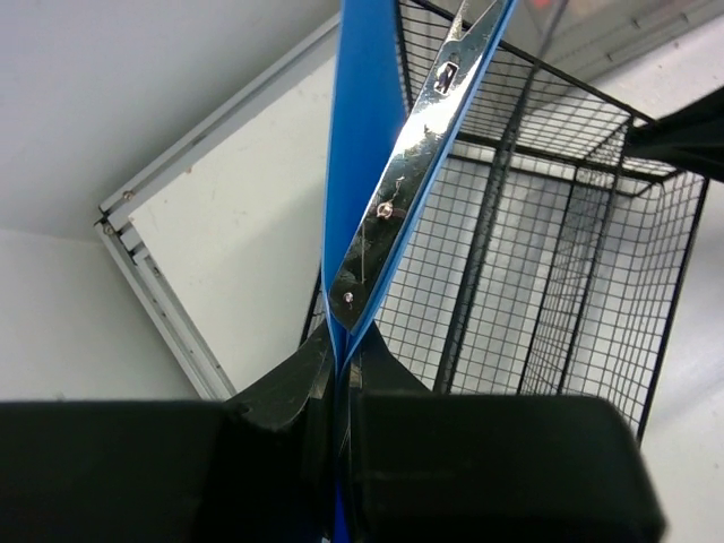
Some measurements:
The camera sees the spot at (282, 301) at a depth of 0.48 metres.
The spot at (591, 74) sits 0.40 metres from the camera.
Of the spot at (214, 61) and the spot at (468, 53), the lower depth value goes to the spot at (468, 53).
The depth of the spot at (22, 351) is 0.43 metres.
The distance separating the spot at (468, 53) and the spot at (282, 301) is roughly 0.39 metres.
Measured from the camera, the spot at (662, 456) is 0.41 metres away.
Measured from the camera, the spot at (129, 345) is 0.56 metres away.
